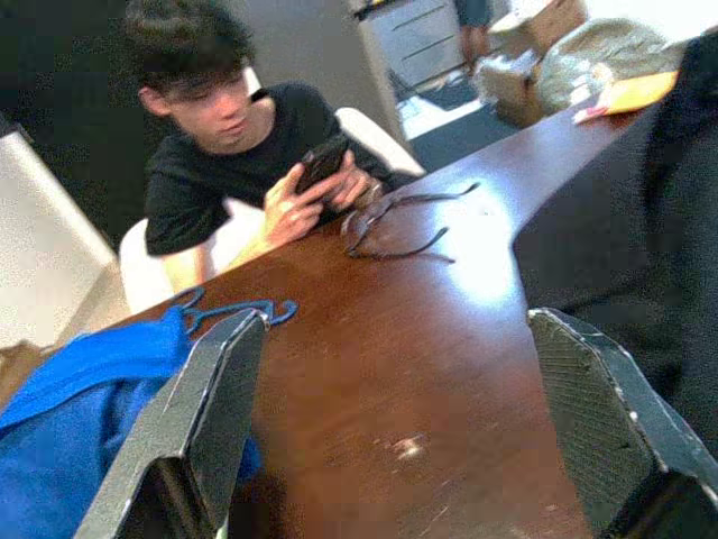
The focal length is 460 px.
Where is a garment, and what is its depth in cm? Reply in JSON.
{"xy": [191, 180], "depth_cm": 76.9}
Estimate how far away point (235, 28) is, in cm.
66.1
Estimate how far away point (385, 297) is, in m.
0.481
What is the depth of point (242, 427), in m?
0.093
